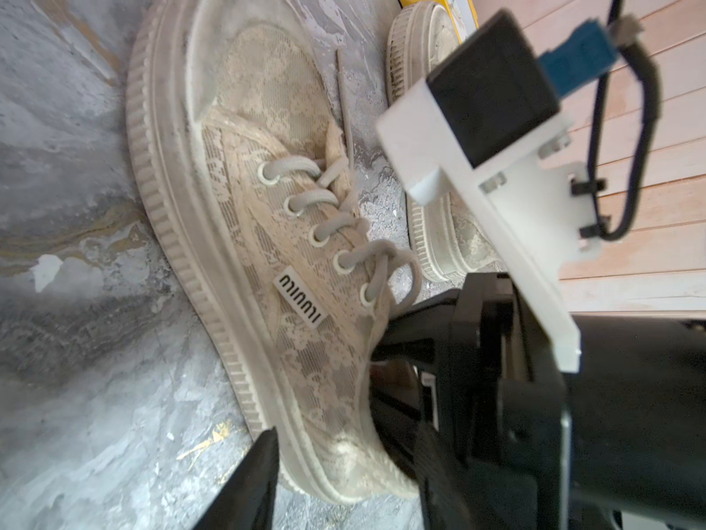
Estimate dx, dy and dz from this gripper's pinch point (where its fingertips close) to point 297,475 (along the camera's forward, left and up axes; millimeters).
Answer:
(37, 23, -37)

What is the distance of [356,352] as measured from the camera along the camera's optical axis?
0.121 m

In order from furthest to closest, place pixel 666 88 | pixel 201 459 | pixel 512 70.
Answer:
pixel 666 88
pixel 201 459
pixel 512 70

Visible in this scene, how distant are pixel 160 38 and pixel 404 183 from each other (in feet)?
0.342

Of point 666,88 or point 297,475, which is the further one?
point 666,88

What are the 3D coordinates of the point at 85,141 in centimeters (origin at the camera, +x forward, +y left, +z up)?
(11.6, 10.6, 4.6)

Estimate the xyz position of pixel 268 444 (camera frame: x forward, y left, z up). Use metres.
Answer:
(0.083, 0.024, -0.048)

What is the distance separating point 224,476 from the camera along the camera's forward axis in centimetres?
14.3

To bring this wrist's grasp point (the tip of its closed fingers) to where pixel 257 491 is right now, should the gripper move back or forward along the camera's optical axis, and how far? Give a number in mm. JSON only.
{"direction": "back", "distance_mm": 24}

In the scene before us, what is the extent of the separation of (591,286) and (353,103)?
0.582 m

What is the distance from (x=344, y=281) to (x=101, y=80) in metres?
0.127

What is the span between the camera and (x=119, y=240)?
12.1cm

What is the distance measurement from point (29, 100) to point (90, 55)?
3.0cm

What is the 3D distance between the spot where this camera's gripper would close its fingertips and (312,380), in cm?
3.2

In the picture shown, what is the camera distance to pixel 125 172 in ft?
0.410

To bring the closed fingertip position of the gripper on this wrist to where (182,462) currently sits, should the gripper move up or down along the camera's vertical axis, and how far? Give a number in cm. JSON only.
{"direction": "down", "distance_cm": 3.1}

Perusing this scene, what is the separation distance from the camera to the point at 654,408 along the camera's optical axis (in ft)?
0.287

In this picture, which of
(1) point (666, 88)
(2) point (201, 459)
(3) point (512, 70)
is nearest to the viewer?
(3) point (512, 70)

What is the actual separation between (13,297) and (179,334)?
0.178ft

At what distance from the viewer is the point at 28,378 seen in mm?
99

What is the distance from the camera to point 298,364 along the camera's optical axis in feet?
0.403

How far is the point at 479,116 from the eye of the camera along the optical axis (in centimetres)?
9.1

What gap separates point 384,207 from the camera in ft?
0.873

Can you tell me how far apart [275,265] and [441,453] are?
0.087 meters

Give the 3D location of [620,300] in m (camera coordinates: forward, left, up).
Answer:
(0.554, -0.492, -0.063)
